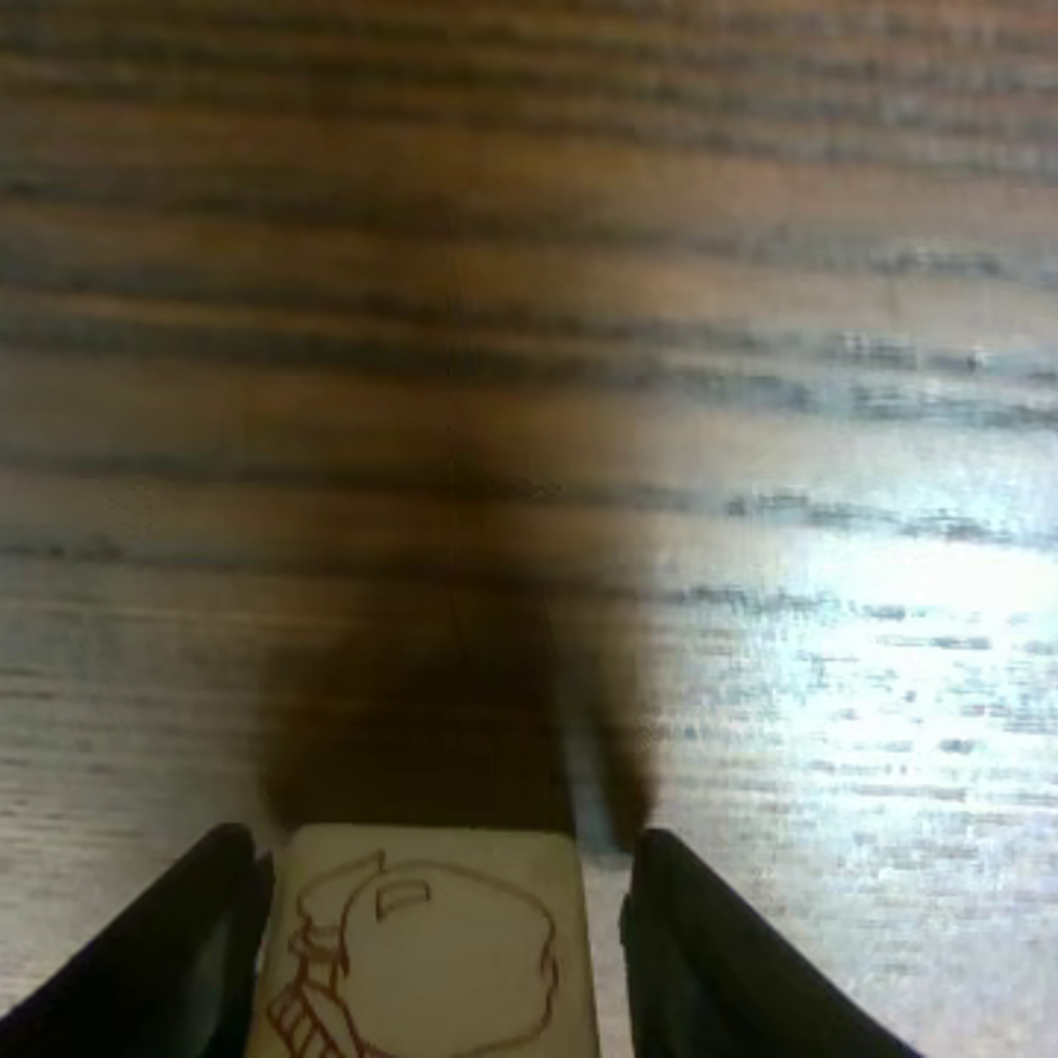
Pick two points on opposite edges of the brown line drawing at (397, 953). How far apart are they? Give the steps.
Physical size ≈ 2.3 cm
Opposite edges: (289, 953), (553, 953)
Size in pixels = 553 − 289 = 264 px
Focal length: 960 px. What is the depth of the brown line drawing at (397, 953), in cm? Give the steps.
Distance = focal length × physical size / size in pixels = 960 × 2.3 / 264 = 8.4 cm
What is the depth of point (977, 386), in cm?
7.3
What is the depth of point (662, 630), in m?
0.085
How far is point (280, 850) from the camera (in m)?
0.102
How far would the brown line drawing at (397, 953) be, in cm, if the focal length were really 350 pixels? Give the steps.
Distance = focal length × physical size / size in pixels = 350 × 2.3 / 264 = 3.0 cm
